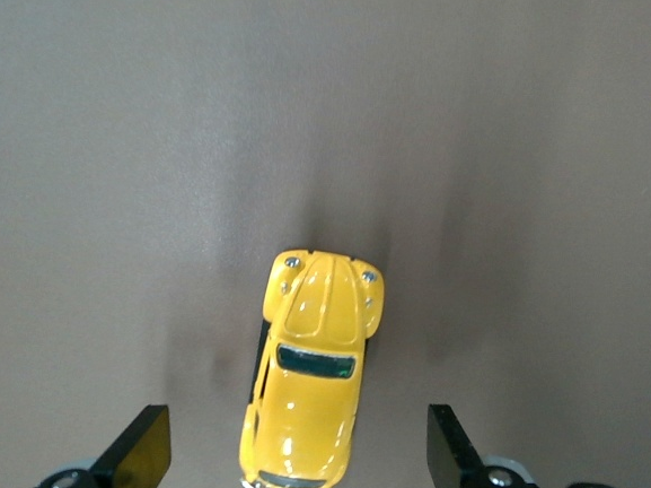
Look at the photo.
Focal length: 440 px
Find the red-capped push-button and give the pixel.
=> red-capped push-button not visible
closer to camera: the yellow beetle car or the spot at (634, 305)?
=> yellow beetle car
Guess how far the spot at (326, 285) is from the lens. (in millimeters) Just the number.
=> 171
